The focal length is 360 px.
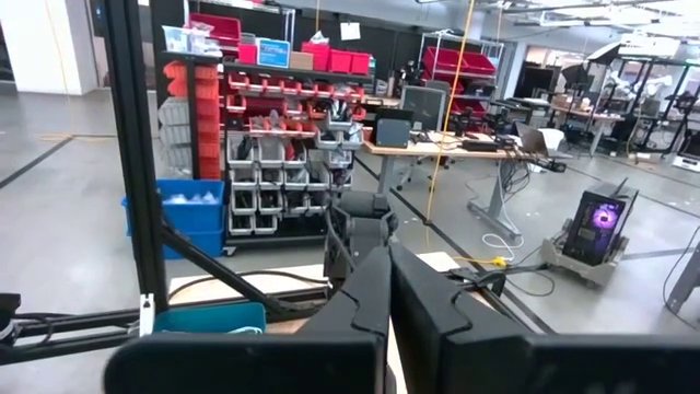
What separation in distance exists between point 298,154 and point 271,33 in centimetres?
282.5

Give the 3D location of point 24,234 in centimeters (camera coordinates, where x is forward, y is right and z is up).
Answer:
(226.9, -212.7, -23.1)

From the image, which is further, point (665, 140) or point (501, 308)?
point (665, 140)

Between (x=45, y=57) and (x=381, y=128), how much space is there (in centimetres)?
499.5

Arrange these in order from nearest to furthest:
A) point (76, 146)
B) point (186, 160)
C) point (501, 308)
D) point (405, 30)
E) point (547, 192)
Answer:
point (501, 308), point (186, 160), point (76, 146), point (547, 192), point (405, 30)

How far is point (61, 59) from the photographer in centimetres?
467.5

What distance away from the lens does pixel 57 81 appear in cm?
477.4

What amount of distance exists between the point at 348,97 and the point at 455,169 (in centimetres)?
301.1

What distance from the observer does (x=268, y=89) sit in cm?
213.7

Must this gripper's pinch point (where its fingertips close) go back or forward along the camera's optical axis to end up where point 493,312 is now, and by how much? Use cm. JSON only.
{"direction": "back", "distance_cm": 4.5}

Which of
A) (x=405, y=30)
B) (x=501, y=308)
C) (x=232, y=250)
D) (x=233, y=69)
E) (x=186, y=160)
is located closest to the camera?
(x=501, y=308)

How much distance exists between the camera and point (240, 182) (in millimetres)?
2270

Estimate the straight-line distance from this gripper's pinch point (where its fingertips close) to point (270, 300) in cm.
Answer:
65.8

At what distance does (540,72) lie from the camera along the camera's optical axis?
17.441 ft

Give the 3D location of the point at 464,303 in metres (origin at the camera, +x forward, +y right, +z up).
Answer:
(0.067, 0.022, -0.020)

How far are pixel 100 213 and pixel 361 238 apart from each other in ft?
9.587

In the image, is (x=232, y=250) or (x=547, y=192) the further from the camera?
(x=547, y=192)

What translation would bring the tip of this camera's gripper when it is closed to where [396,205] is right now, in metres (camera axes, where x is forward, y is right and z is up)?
(3.464, 0.445, -0.043)

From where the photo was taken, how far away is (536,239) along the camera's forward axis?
3167mm

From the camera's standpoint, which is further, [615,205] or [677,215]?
[677,215]

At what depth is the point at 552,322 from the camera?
85.47 inches

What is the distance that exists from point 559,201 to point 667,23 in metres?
3.217

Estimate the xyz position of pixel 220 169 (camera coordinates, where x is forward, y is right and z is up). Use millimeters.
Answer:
(2627, -978, 224)

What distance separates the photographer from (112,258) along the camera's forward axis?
7.019ft

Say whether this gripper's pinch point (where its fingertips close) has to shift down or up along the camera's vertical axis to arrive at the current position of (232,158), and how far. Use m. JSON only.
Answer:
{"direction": "up", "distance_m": 0.280}

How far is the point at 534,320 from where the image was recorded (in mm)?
2161

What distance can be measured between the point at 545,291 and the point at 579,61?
4.472m
